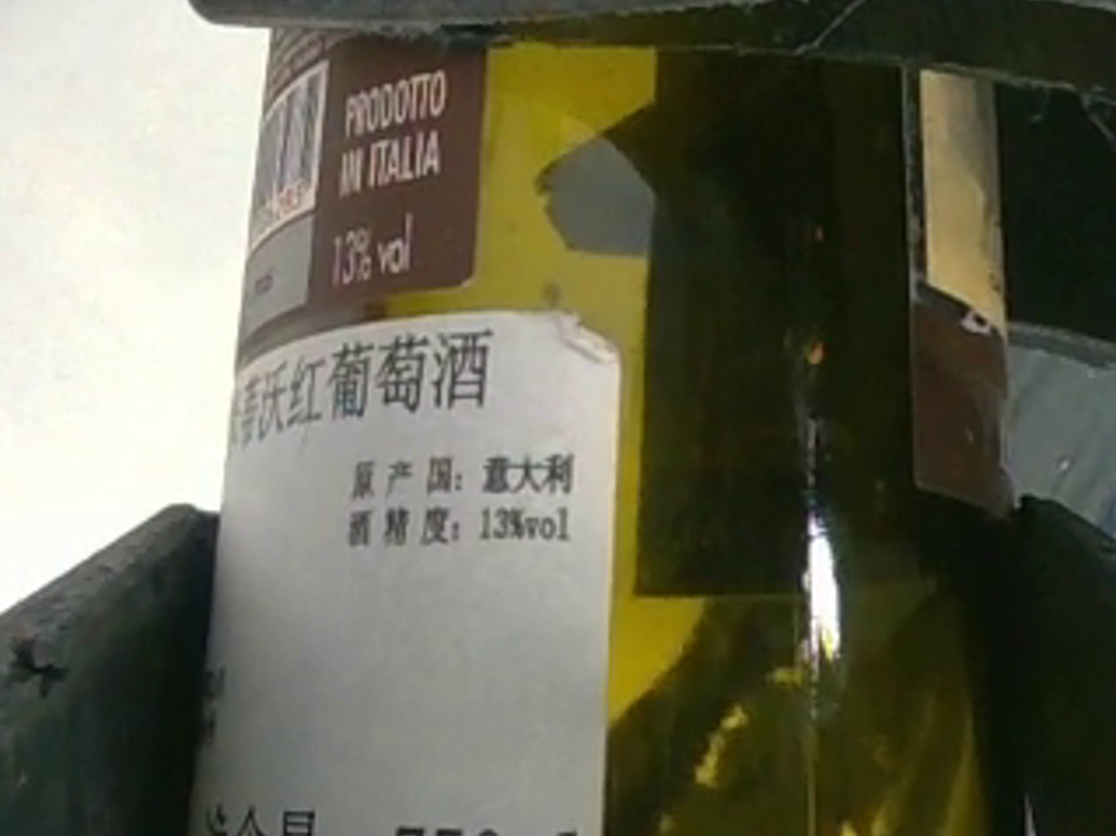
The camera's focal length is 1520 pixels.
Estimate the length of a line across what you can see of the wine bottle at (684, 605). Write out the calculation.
Real size: about 5.9 cm
Opposite edges: (218, 605), (970, 605)
Size in pixels = 970 - 218 = 752 px
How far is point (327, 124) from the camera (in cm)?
12.4
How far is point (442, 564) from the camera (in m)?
0.106
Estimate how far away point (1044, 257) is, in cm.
18.0
